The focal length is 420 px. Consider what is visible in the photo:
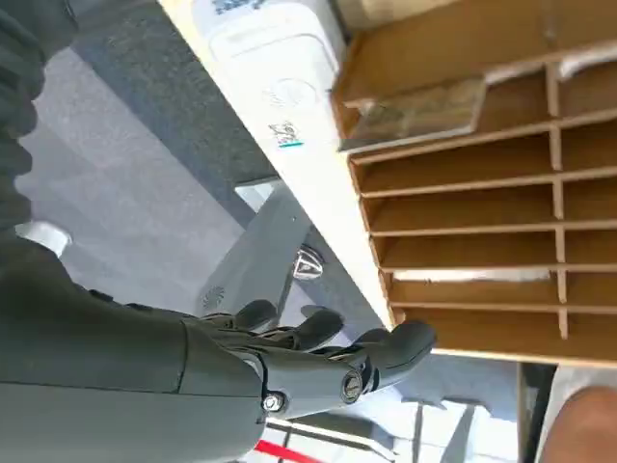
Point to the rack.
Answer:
[555, 193]

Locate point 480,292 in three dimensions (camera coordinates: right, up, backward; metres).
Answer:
(0.105, -0.038, -0.254)

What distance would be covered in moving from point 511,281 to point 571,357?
0.052 meters

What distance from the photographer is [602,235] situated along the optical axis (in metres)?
0.217

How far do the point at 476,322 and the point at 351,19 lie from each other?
0.206m

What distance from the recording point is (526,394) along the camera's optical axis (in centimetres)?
263.1

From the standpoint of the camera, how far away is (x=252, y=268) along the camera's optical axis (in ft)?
4.562

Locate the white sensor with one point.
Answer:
(271, 49)

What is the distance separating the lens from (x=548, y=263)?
220mm

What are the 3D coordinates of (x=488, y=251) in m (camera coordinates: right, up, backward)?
(0.104, -0.011, -0.241)

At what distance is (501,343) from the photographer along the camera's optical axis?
0.838 ft

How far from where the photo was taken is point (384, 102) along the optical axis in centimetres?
20.6

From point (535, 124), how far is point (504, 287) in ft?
0.339

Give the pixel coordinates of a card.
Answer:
(415,115)

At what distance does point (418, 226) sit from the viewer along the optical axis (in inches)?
9.52

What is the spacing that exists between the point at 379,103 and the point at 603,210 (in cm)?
12.1

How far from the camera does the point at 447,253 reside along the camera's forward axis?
25.1 centimetres
